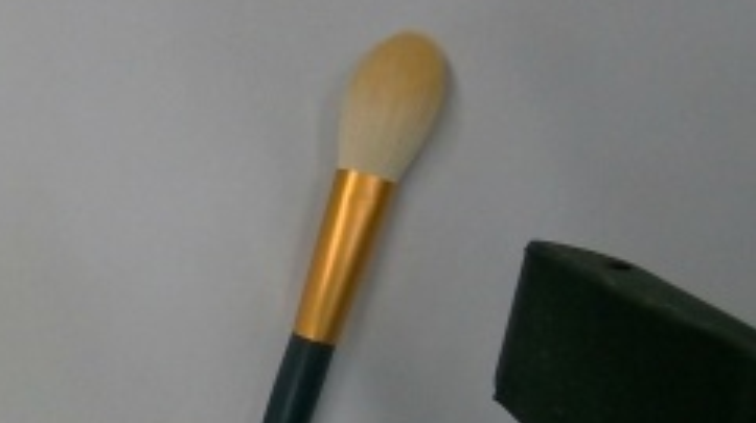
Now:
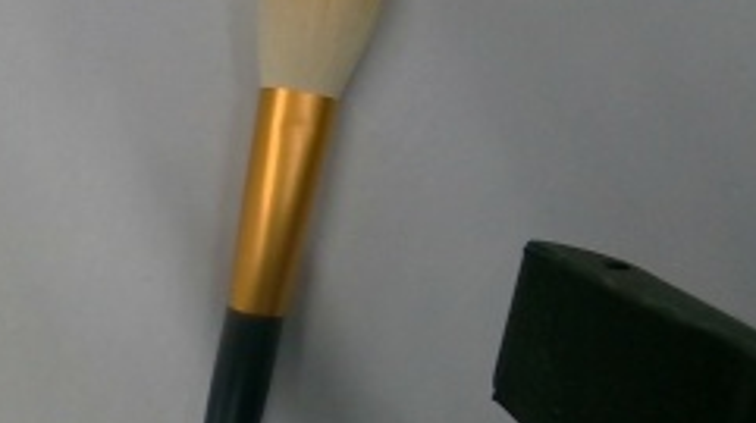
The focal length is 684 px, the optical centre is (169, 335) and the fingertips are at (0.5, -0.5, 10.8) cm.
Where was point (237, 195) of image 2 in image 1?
[309, 249]
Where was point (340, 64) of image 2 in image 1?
[400, 157]
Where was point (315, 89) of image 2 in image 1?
[379, 174]
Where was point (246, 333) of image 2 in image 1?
[304, 355]
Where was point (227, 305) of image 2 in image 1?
[291, 332]
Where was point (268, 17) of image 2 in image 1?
[347, 117]
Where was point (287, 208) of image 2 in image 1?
[347, 262]
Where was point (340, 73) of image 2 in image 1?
[399, 164]
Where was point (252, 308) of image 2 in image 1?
[313, 335]
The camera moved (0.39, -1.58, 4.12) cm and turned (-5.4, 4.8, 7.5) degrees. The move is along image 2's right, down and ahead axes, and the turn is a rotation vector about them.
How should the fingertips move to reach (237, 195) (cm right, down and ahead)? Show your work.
Same point in image 1: (309, 249)
Lens distortion: small
Without the rotation = (309, 249) rotated by (5.4, -4.8, -7.5) degrees = (236, 170)
Disparity in y = 170 - 195 = -25 px
Pixels from centre = 170 - 335 = -165 px
Depth = (focal length * move down - pixels from centre * move ahead) / disparity = (684 * (-1.58) - (-165) * 4.12) / (-25) = (-1080.72 - (-679.8)) / (-25) = -400.92 / (-25) = 16.0 cm
Right of the camera = (x - centre x) * depth / focal length = (237 - 169) * 16.0 / 684 = 1.6 cm
Down from the camera = (y - centre y) * depth / focal length = (195 - 335) * 16.0 / 684 = -3.3 cm
From the fingertips = (right, down, depth) - fingertips = (1.6, -3.3, 16.0) - (0.5, -0.5, 10.8) = (1.1, -2.8, 5.2) cm
Between the fingers? no
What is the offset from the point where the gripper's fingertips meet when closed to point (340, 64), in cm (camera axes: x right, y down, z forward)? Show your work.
Same point in image 1: (400, 157)
Lens distortion: small
Without the rotation = (400, 157) rotated by (5.4, -4.8, -7.5) degrees = (315, 66)
Disparity in x = 315 - 340 = -25 px
Pixels from centre = 315 - 169 = 146 px
Depth = (focal length * move right - pixels from centre * move ahead) / disparity = (684 * 0.39 - 146 * 4.12) / (-25) = (266.76 - 601.52) / (-25) = -334.76 / (-25) = 13.4 cm
Right of the camera = (x - centre x) * depth / focal length = (340 - 169) * 13.4 / 684 = 3.4 cm
Down from the camera = (y - centre y) * depth / focal length = (64 - 335) * 13.4 / 684 = -5.3 cm
From the fingertips = (right, down, depth) - fingertips = (3.4, -5.3, 13.4) - (0.5, -0.5, 10.8) = (2.9, -4.8, 2.6) cm
Between the fingers? no
